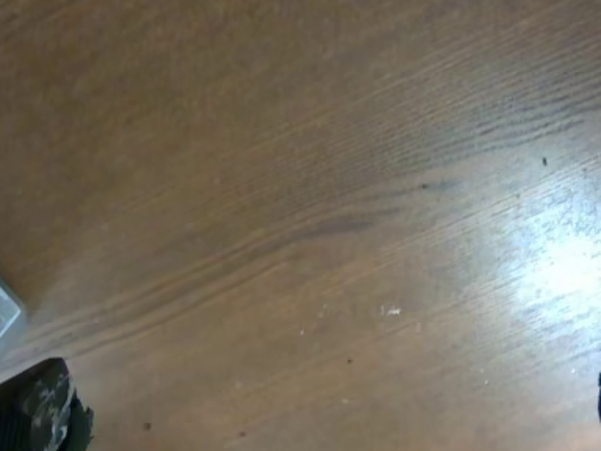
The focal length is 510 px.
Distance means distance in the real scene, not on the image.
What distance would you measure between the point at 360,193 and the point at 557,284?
140 mm

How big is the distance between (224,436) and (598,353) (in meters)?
0.255

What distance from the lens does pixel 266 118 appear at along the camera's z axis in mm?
265

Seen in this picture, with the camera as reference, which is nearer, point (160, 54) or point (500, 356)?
point (160, 54)

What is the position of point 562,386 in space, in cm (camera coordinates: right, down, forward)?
(17.8, 10.9, 34.2)

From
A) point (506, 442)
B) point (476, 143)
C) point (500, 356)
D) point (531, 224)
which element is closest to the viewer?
point (476, 143)

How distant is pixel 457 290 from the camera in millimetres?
309

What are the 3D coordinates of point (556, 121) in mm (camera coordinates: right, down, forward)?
(140, -57, 269)

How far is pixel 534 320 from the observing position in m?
0.320

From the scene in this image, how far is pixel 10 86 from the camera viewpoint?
255 mm

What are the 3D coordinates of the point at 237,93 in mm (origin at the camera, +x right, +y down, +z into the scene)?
(-32, -68, 259)

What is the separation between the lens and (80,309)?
1.005 feet

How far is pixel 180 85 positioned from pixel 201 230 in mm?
81

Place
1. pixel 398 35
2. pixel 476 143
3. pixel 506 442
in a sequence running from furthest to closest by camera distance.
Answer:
pixel 506 442
pixel 476 143
pixel 398 35

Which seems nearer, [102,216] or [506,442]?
[102,216]

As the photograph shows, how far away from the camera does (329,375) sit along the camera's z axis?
331mm

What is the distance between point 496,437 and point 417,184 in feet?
0.662

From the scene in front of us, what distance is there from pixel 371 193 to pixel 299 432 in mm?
176

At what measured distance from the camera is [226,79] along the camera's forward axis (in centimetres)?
25.6

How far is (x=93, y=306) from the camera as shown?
305mm

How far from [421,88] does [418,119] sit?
1.7 centimetres

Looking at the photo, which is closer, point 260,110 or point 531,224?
point 260,110

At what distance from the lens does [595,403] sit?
34.8cm
